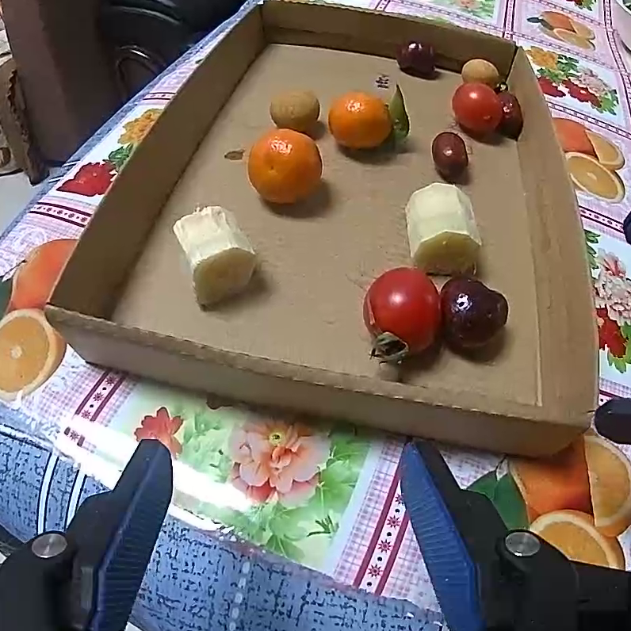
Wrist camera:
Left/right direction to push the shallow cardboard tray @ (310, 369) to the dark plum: right.
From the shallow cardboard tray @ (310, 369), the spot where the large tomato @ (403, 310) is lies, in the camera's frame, 3.5 cm right, 1.9 cm up and 2.0 cm forward.
